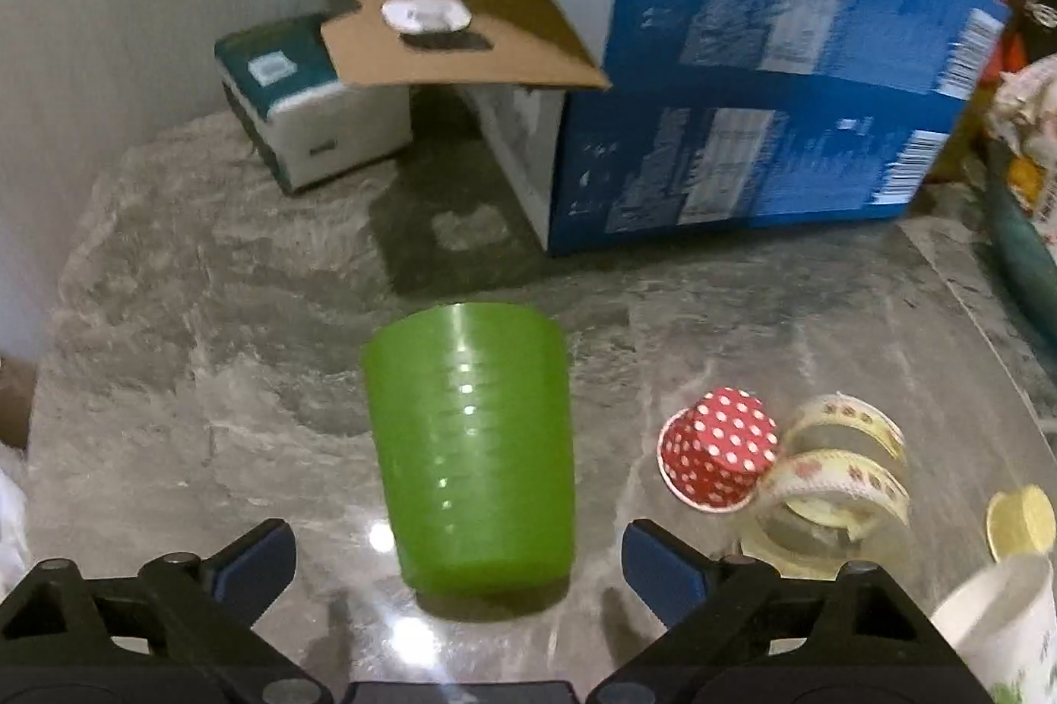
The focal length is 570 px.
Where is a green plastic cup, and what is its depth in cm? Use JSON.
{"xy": [469, 451], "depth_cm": 16.5}
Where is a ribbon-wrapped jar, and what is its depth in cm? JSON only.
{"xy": [830, 489], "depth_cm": 15.3}
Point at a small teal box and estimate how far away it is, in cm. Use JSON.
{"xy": [306, 102], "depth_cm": 27.2}
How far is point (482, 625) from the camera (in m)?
0.196
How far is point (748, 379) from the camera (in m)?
0.249
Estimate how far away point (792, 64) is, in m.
0.193
